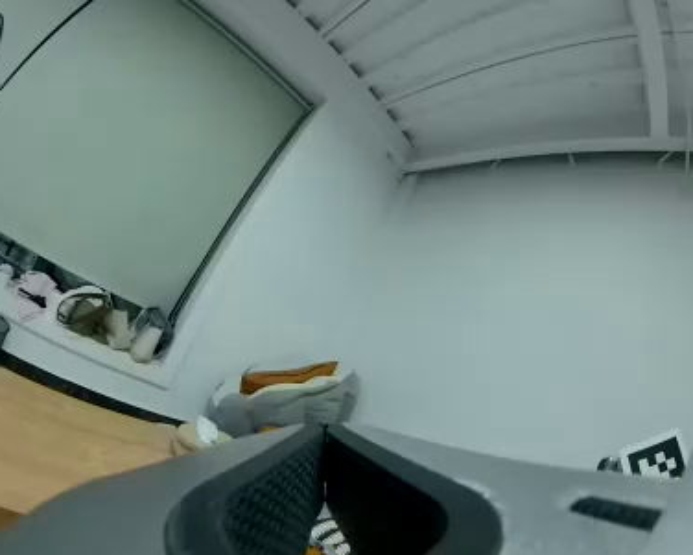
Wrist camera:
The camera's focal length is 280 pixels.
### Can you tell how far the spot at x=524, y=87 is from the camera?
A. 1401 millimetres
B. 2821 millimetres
A

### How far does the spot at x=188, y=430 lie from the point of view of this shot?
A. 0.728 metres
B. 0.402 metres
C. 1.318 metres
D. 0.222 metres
A

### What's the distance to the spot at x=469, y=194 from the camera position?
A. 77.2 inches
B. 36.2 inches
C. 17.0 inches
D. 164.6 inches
A

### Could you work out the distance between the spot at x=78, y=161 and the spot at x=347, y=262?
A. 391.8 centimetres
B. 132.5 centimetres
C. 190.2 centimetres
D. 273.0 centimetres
C

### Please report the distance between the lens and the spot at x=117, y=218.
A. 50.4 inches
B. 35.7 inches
A

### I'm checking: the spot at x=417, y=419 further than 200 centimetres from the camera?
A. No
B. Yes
A

